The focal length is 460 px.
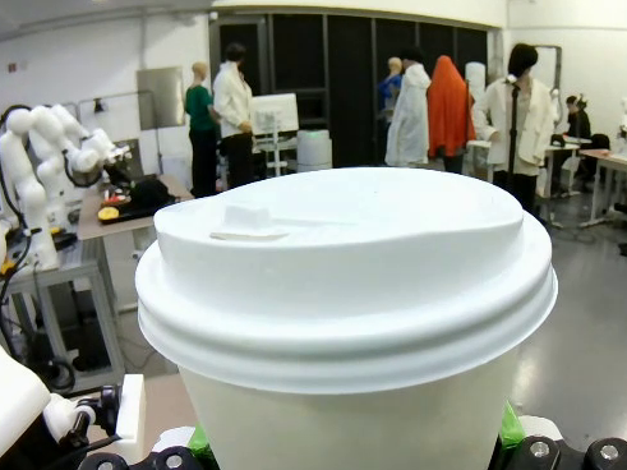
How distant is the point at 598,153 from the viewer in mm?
4056

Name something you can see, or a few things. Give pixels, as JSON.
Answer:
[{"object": "held cup", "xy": [345, 331]}]

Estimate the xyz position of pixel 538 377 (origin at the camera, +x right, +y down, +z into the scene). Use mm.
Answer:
(1199, 753, 2208)

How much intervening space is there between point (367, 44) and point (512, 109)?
13.744ft

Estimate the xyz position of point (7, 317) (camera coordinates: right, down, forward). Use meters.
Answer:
(-1.573, 0.393, 1.994)

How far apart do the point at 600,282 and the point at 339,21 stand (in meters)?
5.015

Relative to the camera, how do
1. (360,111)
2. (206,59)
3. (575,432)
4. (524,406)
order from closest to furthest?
(575,432) → (524,406) → (206,59) → (360,111)

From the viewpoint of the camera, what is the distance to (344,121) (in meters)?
6.739

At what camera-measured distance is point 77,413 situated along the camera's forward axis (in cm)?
25.7

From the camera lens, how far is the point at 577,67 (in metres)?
5.872

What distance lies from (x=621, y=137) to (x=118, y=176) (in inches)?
183.60

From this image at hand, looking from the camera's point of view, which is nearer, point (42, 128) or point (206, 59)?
point (42, 128)

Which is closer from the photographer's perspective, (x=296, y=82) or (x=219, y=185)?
(x=219, y=185)

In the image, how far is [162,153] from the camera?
607.3 cm

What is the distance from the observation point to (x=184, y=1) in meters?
5.238

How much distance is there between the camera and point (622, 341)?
7.829ft

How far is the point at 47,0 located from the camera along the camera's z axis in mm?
3872

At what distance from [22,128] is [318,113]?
17.397 ft
